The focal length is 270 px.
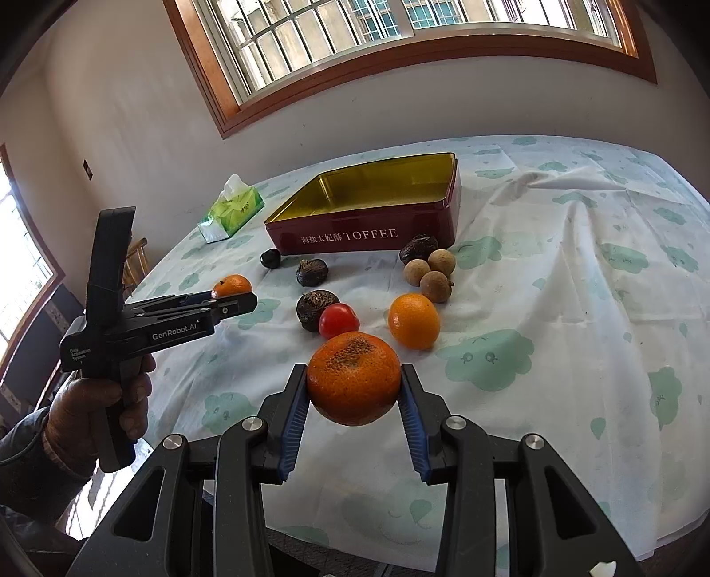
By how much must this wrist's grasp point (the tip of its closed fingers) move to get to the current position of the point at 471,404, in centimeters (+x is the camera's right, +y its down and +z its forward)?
(6.9, 2.4, 1.4)

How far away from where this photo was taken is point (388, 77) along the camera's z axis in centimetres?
56.3

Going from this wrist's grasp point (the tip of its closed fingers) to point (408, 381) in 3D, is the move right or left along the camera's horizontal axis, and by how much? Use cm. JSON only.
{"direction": "right", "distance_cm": 2.1}

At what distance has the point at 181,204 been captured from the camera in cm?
123.9

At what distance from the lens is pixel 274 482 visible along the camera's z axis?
0.212 feet

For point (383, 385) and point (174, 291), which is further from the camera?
point (174, 291)

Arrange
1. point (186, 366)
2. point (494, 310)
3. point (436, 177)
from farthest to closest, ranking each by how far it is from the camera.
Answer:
point (436, 177) > point (186, 366) > point (494, 310)

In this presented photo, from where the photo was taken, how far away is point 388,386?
104mm

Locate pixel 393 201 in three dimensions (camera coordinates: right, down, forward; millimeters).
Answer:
(58, -145, 374)

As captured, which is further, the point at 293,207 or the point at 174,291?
the point at 174,291

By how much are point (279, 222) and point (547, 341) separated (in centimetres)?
30.8

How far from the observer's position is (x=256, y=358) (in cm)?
23.3

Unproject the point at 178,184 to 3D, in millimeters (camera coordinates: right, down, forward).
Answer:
(-930, -622, 1137)

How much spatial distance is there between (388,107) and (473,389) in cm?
77.8

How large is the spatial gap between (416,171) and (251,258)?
28.4cm

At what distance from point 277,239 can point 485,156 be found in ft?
1.355

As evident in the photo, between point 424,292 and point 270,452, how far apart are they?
167 mm

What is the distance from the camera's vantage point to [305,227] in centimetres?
31.0

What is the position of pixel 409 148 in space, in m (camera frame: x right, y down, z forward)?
(0.133, -0.369, 0.571)

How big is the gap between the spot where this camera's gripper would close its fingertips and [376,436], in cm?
5.1

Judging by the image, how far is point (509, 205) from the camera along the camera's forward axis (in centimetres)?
27.6

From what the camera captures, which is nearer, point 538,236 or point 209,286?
point 538,236

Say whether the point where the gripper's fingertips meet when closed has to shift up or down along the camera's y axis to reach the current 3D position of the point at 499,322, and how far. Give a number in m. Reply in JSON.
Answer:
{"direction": "up", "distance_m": 0.022}

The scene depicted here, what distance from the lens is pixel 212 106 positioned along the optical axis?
751 mm

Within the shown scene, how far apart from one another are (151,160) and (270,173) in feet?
2.878

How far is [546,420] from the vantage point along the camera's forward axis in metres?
0.118

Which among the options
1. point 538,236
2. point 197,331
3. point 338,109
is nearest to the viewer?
point 197,331
